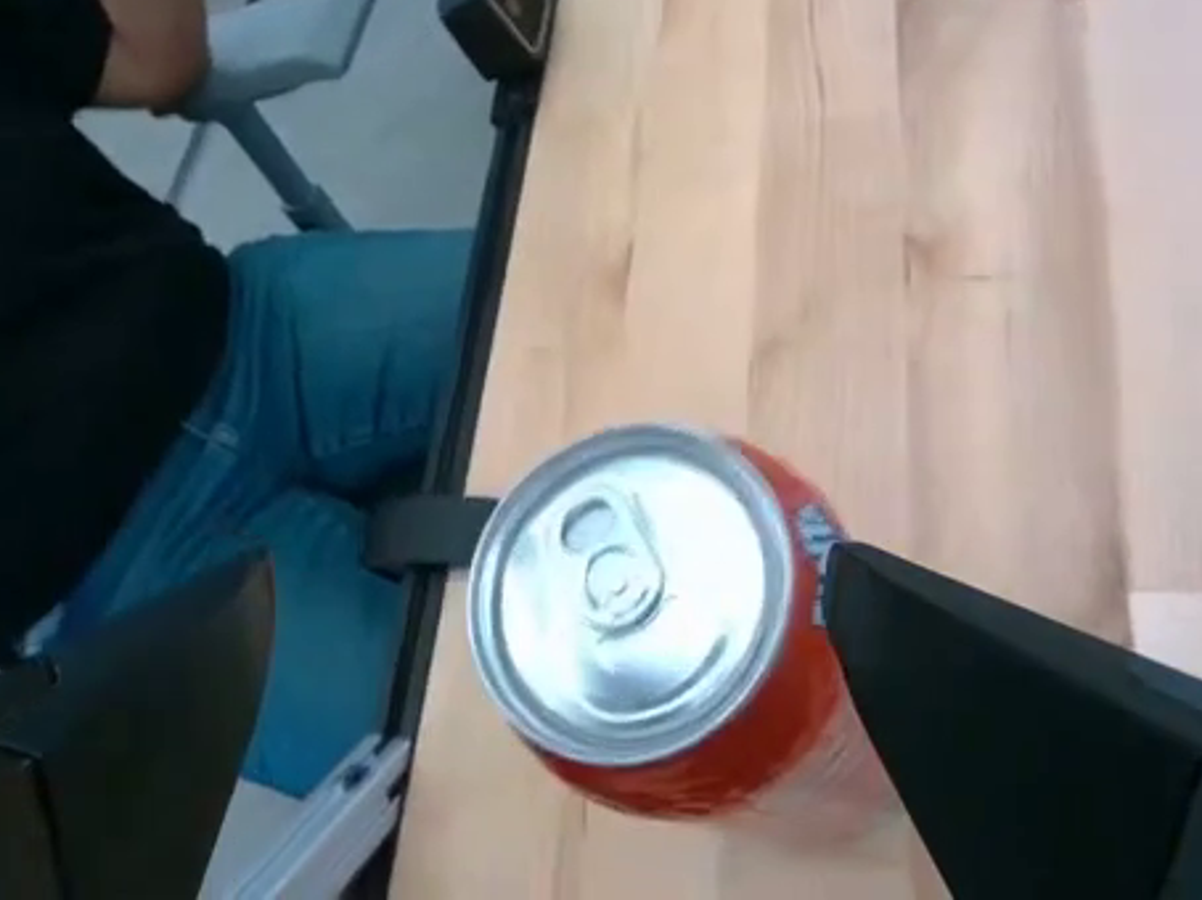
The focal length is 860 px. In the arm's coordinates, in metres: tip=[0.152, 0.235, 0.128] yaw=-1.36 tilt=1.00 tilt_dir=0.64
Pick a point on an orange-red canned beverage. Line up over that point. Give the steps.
Orange-red canned beverage: at (649, 639)
Spot straight below the gripper: (640, 618)
Gap right in the picture ≈ 0.001 m
Gap up in the picture ≈ -0.002 m
Picture right, in the arm's axes = (cos(yaw), sin(yaw)) = (cos(-1.36), sin(-1.36)) = (0.209, -0.978)
Picture up, in the arm's axes = (-sin(yaw), cos(yaw)) = (0.978, 0.209)
Move = gap right × picture right + gap up × picture up = 0.001 × (0.209, -0.978) + (-0.002) × (0.978, 0.209) = (-0.002, -0.001) m
Target = tip + move = (0.152, 0.235) + (-0.002, -0.001) = (0.150, 0.234) m
Length of the move = √((-0.002)² + (-0.001)²) = 0.002 m
Lined up to begin with (within 0.02 m)? 0.002 < 0.02, so yes
